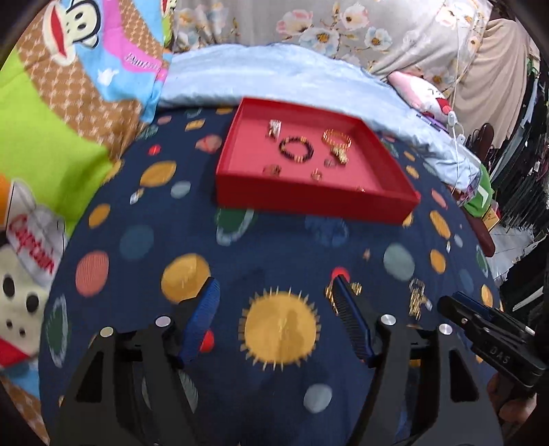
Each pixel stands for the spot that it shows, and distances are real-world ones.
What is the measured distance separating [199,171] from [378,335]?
10.21 inches

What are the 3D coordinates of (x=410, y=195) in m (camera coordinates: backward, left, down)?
(-0.234, -0.177, -0.037)

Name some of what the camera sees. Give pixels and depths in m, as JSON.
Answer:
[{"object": "red tray", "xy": [308, 201], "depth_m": 0.217}]

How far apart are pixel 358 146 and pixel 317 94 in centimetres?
20.4

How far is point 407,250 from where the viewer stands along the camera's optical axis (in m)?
0.231

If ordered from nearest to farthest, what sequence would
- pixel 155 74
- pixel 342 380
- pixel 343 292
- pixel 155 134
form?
pixel 343 292
pixel 342 380
pixel 155 134
pixel 155 74

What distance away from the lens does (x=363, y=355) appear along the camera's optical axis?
64 millimetres

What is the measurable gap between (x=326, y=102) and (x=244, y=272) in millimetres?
429

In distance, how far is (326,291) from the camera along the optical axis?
0.606 ft

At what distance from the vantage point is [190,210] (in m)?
0.216

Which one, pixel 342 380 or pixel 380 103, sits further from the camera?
pixel 380 103

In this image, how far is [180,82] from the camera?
0.384m

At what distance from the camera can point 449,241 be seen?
261 mm

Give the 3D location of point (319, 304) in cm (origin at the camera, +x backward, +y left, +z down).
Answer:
(-17.7, -4.1, 7.3)

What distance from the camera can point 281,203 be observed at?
0.220 meters

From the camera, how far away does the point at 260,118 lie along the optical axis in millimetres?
365

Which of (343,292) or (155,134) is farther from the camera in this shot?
(155,134)

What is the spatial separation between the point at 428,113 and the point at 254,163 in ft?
3.585
